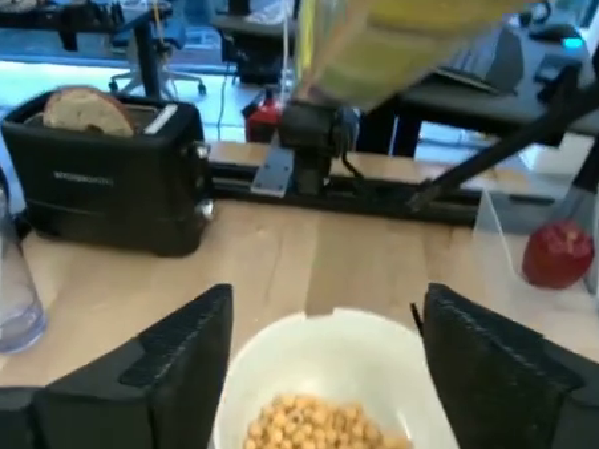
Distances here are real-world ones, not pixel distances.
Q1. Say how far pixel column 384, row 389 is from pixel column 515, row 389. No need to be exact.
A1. Around 32 centimeters.

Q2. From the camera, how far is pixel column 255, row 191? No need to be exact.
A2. I'd say 63 centimeters.

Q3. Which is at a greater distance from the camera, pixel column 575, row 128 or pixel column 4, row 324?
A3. Pixel column 575, row 128, by depth.

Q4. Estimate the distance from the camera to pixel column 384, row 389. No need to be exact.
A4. 36 centimeters, roughly.

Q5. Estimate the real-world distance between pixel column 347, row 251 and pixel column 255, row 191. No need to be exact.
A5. Somewhere around 16 centimeters.

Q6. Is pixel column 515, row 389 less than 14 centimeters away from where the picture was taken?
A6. Yes

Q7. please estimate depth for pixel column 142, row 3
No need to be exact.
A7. 189 centimeters.

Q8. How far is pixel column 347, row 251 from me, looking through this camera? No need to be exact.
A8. It's roughly 56 centimeters from the lens.

